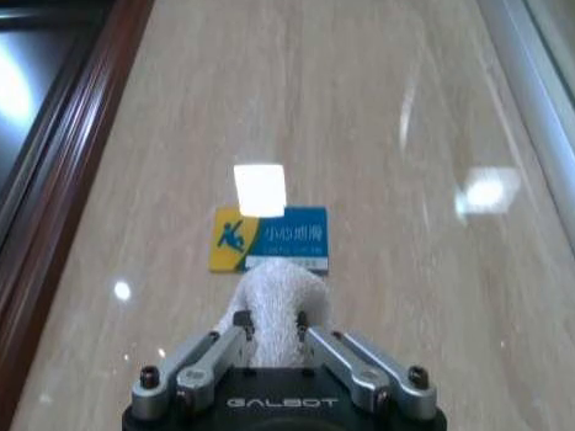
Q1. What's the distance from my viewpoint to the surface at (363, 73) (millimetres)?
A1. 490 millimetres

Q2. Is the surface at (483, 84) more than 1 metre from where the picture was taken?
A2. No

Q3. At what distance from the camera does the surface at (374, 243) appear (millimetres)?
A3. 370 millimetres

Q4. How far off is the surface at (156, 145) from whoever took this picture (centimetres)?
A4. 44.7 centimetres

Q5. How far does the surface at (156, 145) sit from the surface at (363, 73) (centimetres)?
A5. 25.9 centimetres

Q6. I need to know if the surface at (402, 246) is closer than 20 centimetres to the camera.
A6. No

